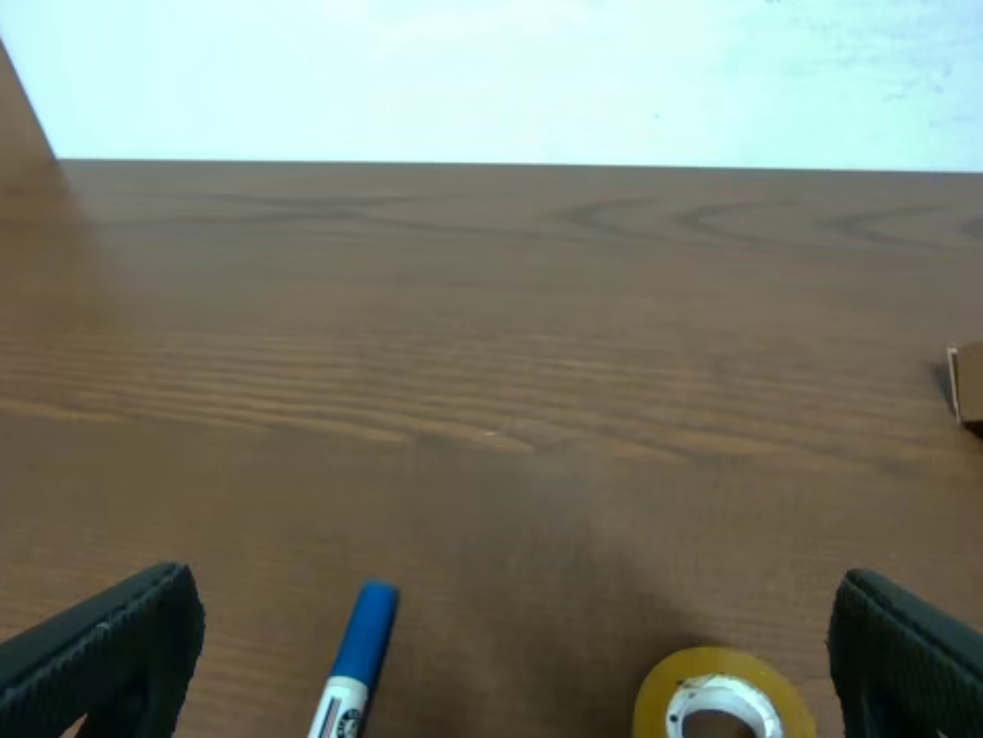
If the gripper closed right now aiming at the blue-capped marker at (351,683), on which side of the gripper, from the camera's view, would the blue-capped marker at (351,683) be left behind, right or left? Answer in JSON.
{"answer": "left"}
With pixel x growing to the right, is the x of the blue-capped marker at (351,683) minus the x of the tape roll at (718,679) positive or negative? Answer in JSON.
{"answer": "negative"}
To close up the packing gap between the gripper and the tape roll at (718,679), which direction should the tape roll at (718,679) be pushed, as seen from the camera, left or right? Answer in JSON.
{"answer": "left"}
